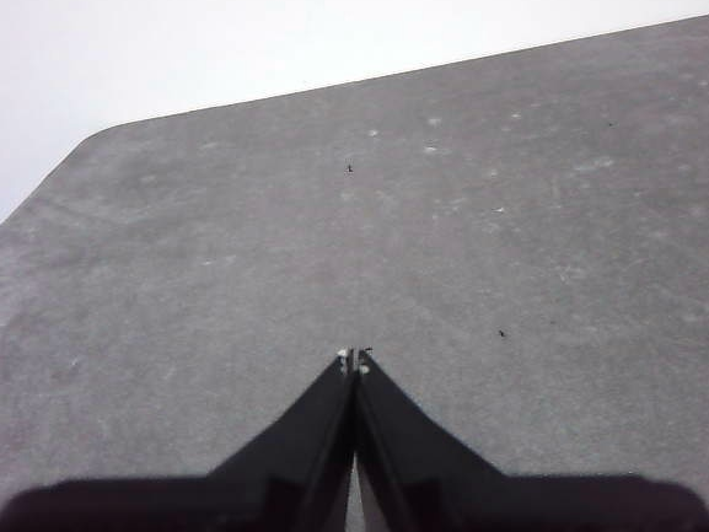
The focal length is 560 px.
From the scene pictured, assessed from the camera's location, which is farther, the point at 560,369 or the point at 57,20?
the point at 57,20

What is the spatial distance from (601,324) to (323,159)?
0.330 metres

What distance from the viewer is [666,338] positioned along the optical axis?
0.283m

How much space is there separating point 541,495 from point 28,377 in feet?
1.205

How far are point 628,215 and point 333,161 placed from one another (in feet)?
0.886

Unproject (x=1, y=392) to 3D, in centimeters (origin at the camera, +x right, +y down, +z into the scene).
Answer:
(-21.3, 7.6, 33.9)

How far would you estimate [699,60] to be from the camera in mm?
594

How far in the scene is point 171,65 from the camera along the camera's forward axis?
2.355 feet

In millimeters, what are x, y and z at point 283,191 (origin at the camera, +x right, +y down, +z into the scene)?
(-65, -68, 504)

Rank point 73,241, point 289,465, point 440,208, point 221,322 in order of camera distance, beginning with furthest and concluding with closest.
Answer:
1. point 73,241
2. point 440,208
3. point 221,322
4. point 289,465

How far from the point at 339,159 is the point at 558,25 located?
0.393 metres

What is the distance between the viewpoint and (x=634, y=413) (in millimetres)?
250

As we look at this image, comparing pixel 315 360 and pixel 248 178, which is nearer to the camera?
pixel 315 360

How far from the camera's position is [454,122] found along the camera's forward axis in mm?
569

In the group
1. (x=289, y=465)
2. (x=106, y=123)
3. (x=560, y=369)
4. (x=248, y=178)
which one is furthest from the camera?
(x=106, y=123)

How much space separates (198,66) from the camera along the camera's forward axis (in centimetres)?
72.0

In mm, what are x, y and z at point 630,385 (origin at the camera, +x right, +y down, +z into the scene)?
(129, 56, 263)

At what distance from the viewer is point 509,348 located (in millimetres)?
295

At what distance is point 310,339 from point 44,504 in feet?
0.903

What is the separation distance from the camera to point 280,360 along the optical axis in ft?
1.044

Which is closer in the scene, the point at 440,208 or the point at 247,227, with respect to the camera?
the point at 440,208

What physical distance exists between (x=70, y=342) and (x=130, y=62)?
18.58 inches

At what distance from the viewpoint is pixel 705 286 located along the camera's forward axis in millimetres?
308
